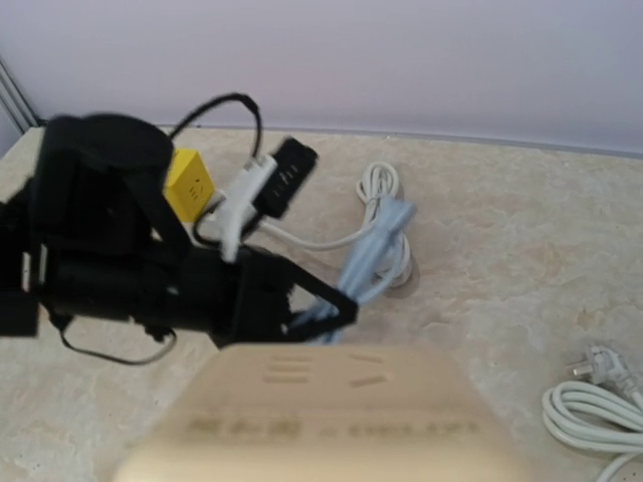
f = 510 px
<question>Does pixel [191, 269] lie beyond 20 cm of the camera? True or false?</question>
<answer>True.</answer>
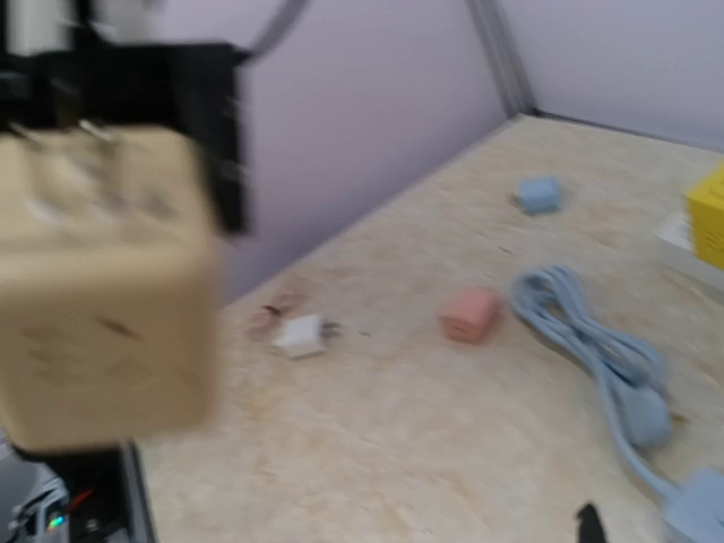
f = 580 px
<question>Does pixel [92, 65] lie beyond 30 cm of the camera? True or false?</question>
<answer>False.</answer>
